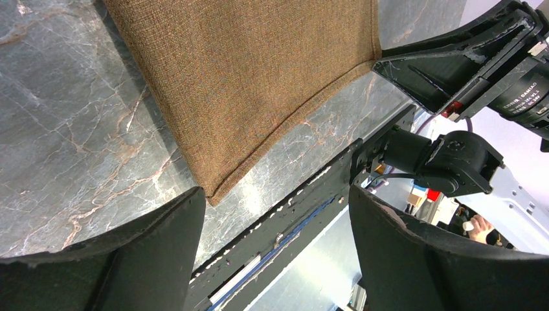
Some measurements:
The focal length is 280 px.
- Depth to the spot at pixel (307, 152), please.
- 30.8 centimeters
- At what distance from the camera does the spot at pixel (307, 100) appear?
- 26.5 centimeters
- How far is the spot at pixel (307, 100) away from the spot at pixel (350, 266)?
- 49.6 centimeters
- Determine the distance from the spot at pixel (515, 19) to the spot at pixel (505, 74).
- 4.1 centimeters
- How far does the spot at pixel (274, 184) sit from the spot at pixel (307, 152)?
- 5.3 centimeters
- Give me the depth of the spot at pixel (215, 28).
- 16.8 centimeters
